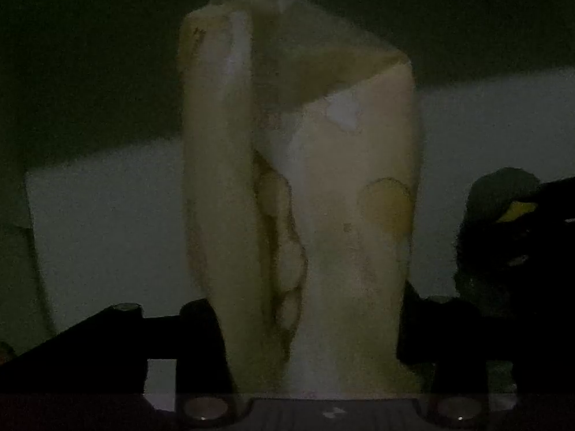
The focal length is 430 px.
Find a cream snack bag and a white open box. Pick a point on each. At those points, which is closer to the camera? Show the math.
Cream snack bag: at (302, 183), depth ≈ 10.4 cm
White open box: at (105, 230), depth ≈ 15.4 cm
Compare the depths: 10.4 < 15.4
Closer to the camera: cream snack bag
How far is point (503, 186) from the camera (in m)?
0.196
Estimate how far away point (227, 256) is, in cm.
9.2
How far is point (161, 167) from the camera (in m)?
0.163
